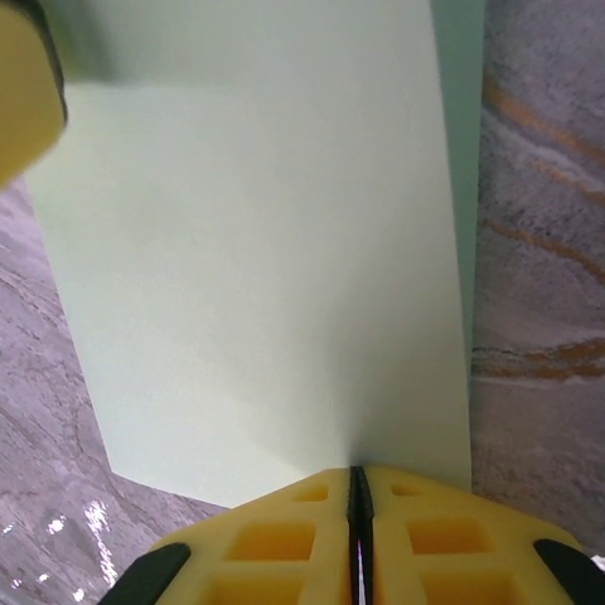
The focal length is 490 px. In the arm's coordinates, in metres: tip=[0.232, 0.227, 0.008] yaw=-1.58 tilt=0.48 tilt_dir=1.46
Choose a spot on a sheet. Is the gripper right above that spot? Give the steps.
Sheet: at (270, 252)
Going straight down, the gripper lands at: (364, 488)
Error right in the picture: about -0.014 m
Error up in the picture: about 0.046 m
Picture right, in the arm's axes = (cos(yaw), sin(yaw)) = (cos(-1.58), sin(-1.58)) = (-0.009, -1.000)
Picture up, in the arm's axes = (-sin(yaw), cos(yaw)) = (1.000, -0.009)
Move = error right * picture right + error up * picture up = -0.014 * (-0.009, -1.000) + 0.046 * (1.000, -0.009) = (0.046, 0.014) m
New position = tip + move = (0.232, 0.227) + (0.046, 0.014) = (0.278, 0.241) m
Distance to move = sqrt(0.046^2 + 0.014^2) = 0.048 m
Lined up (within 0.02 m)? 0.048 >= 0.02, so no
